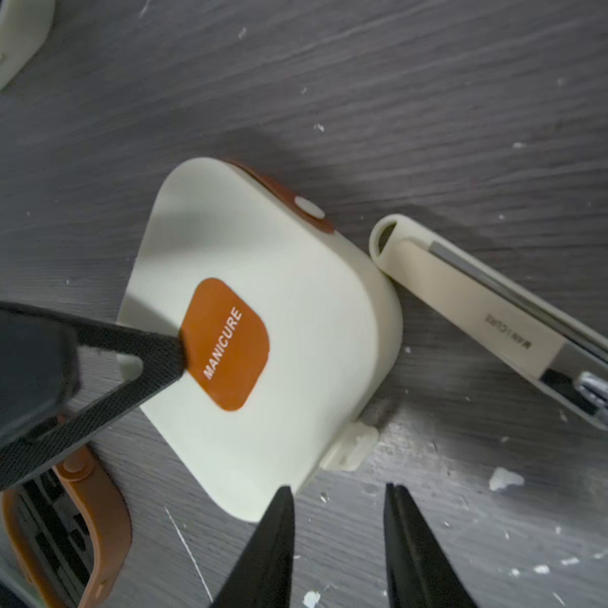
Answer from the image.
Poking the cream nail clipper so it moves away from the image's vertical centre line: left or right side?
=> Left.
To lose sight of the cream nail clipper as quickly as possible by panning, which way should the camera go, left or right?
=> Left.
